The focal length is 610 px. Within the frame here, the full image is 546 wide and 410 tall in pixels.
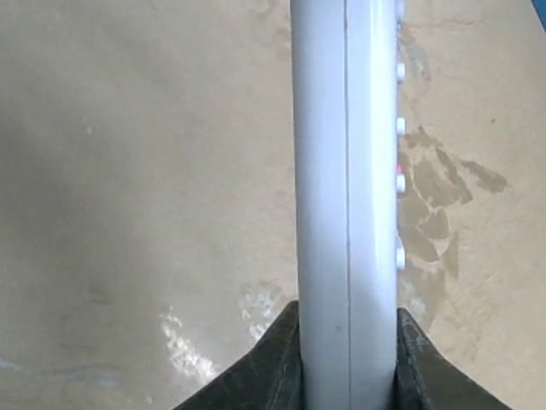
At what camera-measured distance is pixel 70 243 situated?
0.241 m

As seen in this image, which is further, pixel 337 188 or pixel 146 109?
pixel 146 109

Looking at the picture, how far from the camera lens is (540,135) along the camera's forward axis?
13.93 inches

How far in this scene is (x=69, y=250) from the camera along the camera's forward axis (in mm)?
241

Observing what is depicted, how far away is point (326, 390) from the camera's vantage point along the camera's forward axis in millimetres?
99

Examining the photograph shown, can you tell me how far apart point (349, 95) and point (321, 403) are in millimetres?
50

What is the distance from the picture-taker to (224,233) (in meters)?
0.265

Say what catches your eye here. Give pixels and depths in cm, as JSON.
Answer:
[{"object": "remote control", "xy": [345, 174], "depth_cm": 9.4}]

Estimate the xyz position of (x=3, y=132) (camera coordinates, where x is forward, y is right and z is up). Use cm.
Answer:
(24.3, -9.9, 2.6)

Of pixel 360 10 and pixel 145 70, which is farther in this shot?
pixel 145 70

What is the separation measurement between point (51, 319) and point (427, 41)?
23.5cm

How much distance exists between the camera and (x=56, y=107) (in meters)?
0.252

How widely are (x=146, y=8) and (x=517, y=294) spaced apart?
233mm

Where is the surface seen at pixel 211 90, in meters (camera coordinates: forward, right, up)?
(0.279, -0.026, 0.050)

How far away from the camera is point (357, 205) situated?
3.73 inches

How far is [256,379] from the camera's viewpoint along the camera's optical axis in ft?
0.322

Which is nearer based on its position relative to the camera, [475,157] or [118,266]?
[118,266]

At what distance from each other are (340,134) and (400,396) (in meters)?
0.044
